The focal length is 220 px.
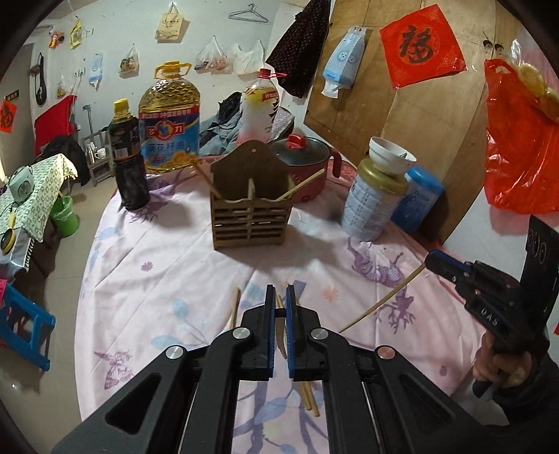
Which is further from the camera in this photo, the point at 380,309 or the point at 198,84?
the point at 198,84

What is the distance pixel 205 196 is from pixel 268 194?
19.7cm

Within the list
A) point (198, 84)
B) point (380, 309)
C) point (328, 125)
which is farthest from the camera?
point (198, 84)

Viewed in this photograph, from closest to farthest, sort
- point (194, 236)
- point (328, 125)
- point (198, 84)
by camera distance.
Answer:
point (194, 236) → point (328, 125) → point (198, 84)

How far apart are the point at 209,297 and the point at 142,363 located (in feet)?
0.534

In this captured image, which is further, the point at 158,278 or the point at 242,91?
the point at 242,91

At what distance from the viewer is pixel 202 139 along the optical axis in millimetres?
1014

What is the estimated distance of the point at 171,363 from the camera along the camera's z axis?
0.191 feet

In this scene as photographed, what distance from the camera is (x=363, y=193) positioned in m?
0.449

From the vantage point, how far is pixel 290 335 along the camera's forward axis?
81mm

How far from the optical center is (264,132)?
1.770 feet

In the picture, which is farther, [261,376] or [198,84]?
[198,84]

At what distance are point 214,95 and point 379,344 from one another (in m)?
2.582

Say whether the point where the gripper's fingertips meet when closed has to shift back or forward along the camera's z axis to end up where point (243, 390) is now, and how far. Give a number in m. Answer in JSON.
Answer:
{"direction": "forward", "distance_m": 0.110}

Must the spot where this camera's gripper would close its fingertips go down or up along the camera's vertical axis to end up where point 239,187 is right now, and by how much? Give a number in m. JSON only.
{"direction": "up", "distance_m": 0.126}

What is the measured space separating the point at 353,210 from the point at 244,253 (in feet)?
0.887

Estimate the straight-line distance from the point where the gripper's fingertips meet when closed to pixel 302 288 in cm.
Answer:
26.4

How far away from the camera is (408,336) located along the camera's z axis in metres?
0.337

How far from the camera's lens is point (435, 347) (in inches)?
12.47

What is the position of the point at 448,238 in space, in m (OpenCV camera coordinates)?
(0.513, 0.001, 0.509)

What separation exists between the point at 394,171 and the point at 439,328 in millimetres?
362

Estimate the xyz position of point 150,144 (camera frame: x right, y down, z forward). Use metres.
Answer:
(-0.324, -0.233, 0.426)

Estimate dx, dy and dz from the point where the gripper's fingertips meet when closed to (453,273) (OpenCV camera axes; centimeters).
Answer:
(16.5, -0.1, 2.3)

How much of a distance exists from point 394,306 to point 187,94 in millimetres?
664

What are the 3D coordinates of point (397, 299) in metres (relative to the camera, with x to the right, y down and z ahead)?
(0.250, 0.132, 0.399)

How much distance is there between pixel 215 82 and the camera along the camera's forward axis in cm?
183.0

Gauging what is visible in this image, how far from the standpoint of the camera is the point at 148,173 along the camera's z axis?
484mm
